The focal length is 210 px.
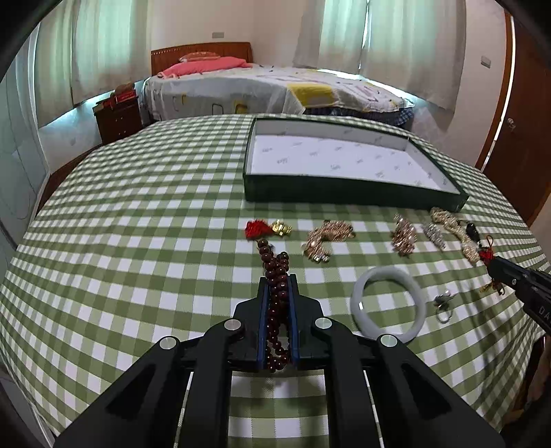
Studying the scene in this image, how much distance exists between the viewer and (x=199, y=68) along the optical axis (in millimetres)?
1468

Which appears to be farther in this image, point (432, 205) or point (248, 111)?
point (248, 111)

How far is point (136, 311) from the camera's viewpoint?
13.0 cm

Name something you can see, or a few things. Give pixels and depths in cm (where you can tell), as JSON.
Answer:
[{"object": "bed", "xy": [276, 90], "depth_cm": 56.3}, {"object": "green checked cloth", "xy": [138, 241], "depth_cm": 17.8}, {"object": "gold charm", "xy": [281, 228], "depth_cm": 19.5}, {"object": "dark red bead strand", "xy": [276, 262]}, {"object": "nightstand", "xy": [117, 114], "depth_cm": 129.6}]

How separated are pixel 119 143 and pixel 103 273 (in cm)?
40.8

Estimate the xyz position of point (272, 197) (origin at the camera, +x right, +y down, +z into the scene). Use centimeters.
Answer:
(-0.7, -3.5, 22.2)

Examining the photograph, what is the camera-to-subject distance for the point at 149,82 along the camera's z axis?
1.377 m

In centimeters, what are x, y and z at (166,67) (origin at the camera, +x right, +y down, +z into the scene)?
(-120.7, -176.3, 152.7)

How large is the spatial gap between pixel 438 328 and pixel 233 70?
6.645 ft

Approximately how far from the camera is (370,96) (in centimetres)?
97.2

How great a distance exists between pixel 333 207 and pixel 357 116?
86.2 cm

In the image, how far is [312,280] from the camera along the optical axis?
0.164 metres

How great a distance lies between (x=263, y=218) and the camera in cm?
21.0

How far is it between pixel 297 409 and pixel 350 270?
0.119 meters

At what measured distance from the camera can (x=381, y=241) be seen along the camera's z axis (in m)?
0.197

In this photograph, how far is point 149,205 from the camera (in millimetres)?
216

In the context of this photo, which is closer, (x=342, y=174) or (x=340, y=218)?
(x=340, y=218)

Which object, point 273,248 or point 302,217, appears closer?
point 273,248
